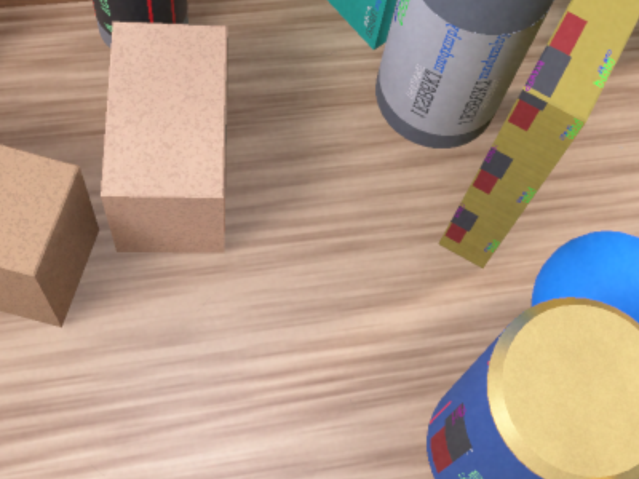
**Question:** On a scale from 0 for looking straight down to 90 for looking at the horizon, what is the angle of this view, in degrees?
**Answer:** 21°

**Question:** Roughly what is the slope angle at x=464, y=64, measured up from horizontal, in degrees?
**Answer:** 90°

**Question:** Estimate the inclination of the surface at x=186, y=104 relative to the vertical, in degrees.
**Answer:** 90°

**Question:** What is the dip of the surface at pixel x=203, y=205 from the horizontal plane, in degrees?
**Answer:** 89°

